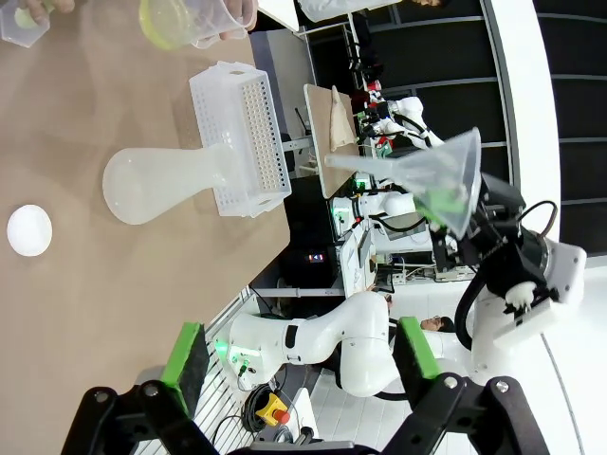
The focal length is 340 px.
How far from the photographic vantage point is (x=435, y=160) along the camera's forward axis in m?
0.284

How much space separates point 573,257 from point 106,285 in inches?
21.74

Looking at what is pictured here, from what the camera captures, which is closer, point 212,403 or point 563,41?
point 212,403

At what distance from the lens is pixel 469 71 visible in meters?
3.914

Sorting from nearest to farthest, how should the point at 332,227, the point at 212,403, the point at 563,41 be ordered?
the point at 212,403, the point at 332,227, the point at 563,41

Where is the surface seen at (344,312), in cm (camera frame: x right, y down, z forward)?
(10.1, 18.4, 79.2)

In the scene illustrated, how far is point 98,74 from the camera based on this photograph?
1.202 ft

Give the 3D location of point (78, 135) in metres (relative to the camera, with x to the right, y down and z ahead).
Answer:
(-0.272, -0.121, 0.344)

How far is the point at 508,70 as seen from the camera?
3523 mm

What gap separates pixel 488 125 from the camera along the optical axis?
4.044m

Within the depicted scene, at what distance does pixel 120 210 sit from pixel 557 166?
4990 mm

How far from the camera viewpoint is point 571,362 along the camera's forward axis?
2.495 metres

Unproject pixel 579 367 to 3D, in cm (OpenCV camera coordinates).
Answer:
(274.2, 131.1, 238.5)

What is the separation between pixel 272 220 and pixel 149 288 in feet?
1.452

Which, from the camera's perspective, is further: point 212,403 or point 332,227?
point 332,227

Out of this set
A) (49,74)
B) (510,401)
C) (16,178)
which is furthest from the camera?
(49,74)

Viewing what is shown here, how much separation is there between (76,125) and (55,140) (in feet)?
0.126

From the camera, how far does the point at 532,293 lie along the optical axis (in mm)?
303

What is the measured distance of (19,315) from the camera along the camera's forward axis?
256 millimetres

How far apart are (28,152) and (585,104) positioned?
5.374 m

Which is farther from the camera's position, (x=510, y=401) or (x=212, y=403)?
(x=212, y=403)

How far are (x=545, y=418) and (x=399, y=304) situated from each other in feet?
8.119

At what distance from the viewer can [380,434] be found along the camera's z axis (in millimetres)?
2462
